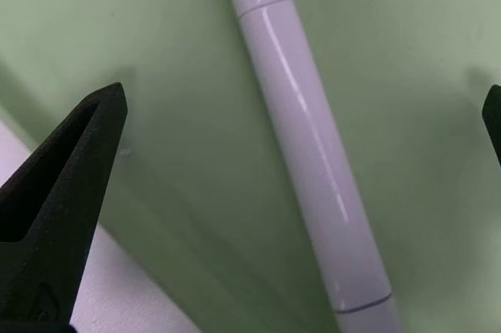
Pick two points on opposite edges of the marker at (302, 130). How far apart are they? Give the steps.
Actual span ≈ 1.5 cm
Opposite edges: (277, 139), (334, 120)
Span in pixels = √((334 − 277)² + (139 − 120)²) = 60 px
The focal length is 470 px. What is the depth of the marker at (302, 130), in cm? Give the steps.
Distance = focal length × actual span ÷ span in pixels = 470 × 1.5 ÷ 60 = 11.8 cm
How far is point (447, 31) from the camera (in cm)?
13.4
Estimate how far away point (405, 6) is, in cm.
13.5
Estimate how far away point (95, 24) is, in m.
0.13
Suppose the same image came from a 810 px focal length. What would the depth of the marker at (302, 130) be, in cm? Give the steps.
Distance = focal length × actual span ÷ span in pixels = 810 × 1.5 ÷ 60 = 20.2 cm
